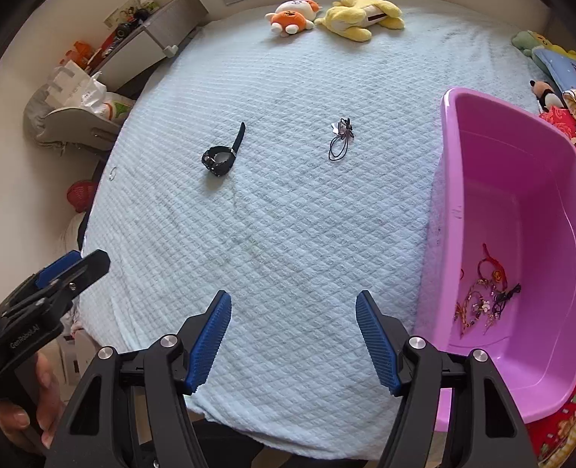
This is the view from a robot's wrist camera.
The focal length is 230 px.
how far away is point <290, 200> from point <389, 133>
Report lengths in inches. 8.9 inches
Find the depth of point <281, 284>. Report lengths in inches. 14.5 inches
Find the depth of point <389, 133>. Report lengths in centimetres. 36.9 centimetres
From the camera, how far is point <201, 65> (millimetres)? 632 millimetres
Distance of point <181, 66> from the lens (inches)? 26.9 inches
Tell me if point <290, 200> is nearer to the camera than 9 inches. no
